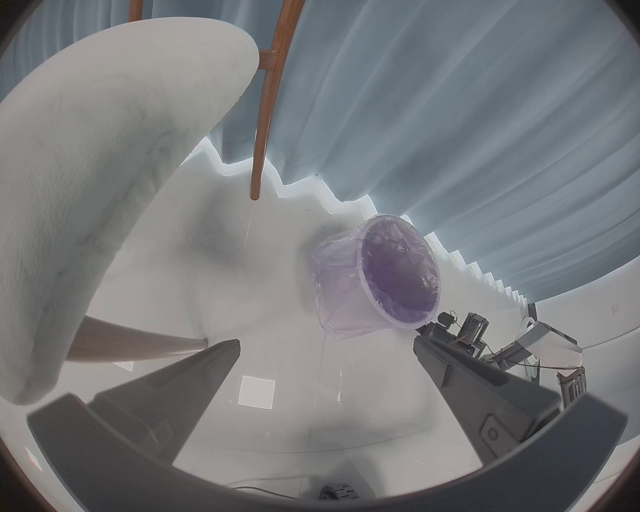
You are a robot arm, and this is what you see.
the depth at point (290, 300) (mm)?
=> 516 millimeters
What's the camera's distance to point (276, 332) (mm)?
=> 471 millimeters
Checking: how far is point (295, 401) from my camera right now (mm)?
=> 413 millimeters
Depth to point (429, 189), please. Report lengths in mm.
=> 522 millimeters
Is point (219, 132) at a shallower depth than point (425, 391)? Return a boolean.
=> true
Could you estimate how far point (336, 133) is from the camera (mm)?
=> 482 millimeters
